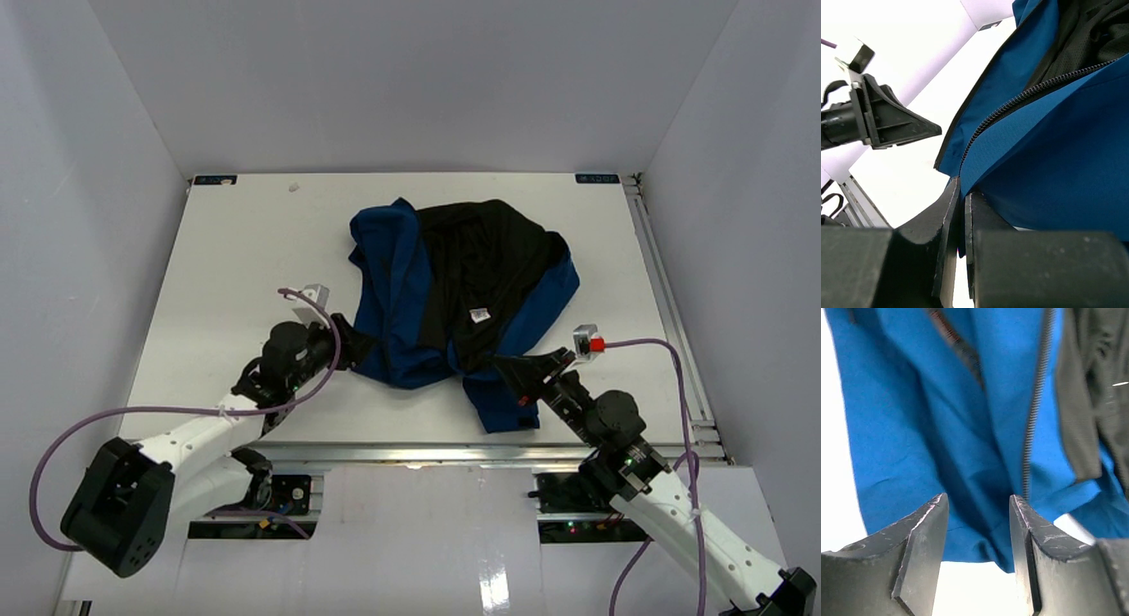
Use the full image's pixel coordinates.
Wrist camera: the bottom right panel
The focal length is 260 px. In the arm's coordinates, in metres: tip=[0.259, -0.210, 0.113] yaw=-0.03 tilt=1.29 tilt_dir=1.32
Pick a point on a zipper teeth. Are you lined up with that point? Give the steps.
Zipper teeth: pixel (1036, 408)
Spot straight below the gripper: (916, 519)
Gap right in the image ≈ 0.045 m
Gap up in the image ≈ 0.073 m
Image right, in the arm's axes = (cos(yaw), sin(yaw)) = (cos(-0.03), sin(-0.03)) = (1.000, -0.030)
Image up, in the arm's axes = (-sin(yaw), cos(yaw)) = (0.030, 1.000)
Move = gap right · image right + gap up · image up = 0.045 · (1.000, -0.030) + 0.073 · (0.030, 1.000) = (0.047, 0.072) m
New position = tip + move = (0.259, -0.210) + (0.047, 0.072) = (0.306, -0.138) m
Distance to move = √(0.047² + 0.072²) = 0.086 m
Lined up (within 0.02 m)? 0.086 ≥ 0.02, so no
